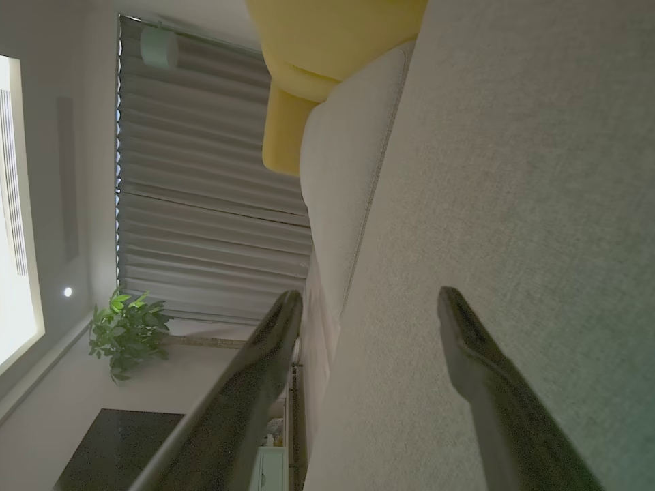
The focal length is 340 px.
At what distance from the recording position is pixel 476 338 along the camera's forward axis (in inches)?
3.07

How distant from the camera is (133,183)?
3.64 m

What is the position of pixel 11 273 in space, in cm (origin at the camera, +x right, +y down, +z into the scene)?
(-238.4, 21.2, 271.3)

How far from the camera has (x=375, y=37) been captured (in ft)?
2.25

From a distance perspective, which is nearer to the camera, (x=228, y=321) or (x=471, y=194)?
(x=471, y=194)

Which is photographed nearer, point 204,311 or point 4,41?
point 4,41

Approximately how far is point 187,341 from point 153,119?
2.16m

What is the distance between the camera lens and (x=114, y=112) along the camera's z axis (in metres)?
3.40

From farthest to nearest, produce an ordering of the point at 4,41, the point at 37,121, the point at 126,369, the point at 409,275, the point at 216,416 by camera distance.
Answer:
the point at 126,369
the point at 37,121
the point at 4,41
the point at 409,275
the point at 216,416

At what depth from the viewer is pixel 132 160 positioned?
11.728 ft

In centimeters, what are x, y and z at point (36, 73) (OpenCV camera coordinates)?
(-214.9, -127.4, 272.8)

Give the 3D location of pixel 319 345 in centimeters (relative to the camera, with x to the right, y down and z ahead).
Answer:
(-6.1, 78.1, 259.7)

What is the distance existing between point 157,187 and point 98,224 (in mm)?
711

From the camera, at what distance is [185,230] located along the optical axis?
381.8 cm

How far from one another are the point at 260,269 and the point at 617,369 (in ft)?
13.17

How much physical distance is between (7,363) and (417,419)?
3.67 metres

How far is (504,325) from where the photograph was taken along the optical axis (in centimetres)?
14.3

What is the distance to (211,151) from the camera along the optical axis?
3.58 metres

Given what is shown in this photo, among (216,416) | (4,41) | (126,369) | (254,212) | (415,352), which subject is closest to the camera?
(216,416)

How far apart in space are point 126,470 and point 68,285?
2.02 m

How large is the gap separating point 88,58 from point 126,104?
0.45 meters

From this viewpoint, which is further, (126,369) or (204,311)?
(204,311)

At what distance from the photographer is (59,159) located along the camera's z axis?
3158mm
